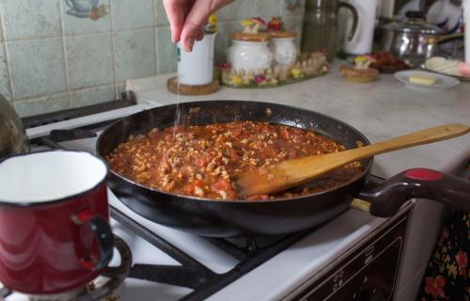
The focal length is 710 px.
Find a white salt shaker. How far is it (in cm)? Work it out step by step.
Location: (197, 61)
Edge pixels: (188, 84), (211, 27)
Size in the image = √((211 - 188)² + (84 - 27)²) = 61 px
Physical size ≈ 13.3 cm
Depth = focal length · physical size / size in the image = 710 · 13.3 / 61 = 154.8 cm
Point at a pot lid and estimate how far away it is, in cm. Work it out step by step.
Location: (413, 24)
Edge pixels: (383, 25), (440, 28)
Size in the image = √((440 - 383)² + (28 - 25)²) = 57 px
Physical size ≈ 15.2 cm
Depth = focal length · physical size / size in the image = 710 · 15.2 / 57 = 189.3 cm
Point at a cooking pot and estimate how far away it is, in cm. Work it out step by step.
Location: (414, 39)
Edge pixels: (383, 37), (461, 38)
Size in the image = √((461 - 383)² + (38 - 37)²) = 78 px
Physical size ≈ 21.2 cm
Depth = focal length · physical size / size in the image = 710 · 21.2 / 78 = 193.0 cm
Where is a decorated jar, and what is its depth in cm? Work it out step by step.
Location: (249, 51)
Edge pixels: (227, 51), (270, 52)
Size in the image = √((270 - 227)² + (52 - 51)²) = 43 px
Physical size ≈ 9.8 cm
Depth = focal length · physical size / size in the image = 710 · 9.8 / 43 = 161.8 cm
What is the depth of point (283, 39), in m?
1.712
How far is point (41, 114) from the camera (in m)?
1.428
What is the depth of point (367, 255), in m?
1.135
